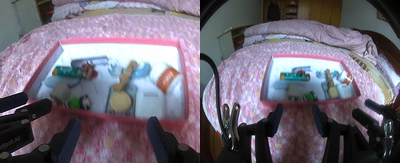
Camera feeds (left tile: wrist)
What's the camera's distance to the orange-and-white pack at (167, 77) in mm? 186
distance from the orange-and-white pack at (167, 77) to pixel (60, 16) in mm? 895
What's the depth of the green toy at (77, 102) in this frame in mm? 222
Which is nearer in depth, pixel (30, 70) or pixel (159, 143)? pixel (159, 143)
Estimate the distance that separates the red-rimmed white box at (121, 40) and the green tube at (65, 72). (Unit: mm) 132
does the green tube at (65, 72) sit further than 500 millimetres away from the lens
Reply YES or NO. NO.
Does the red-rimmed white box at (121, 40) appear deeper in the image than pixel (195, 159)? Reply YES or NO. YES.
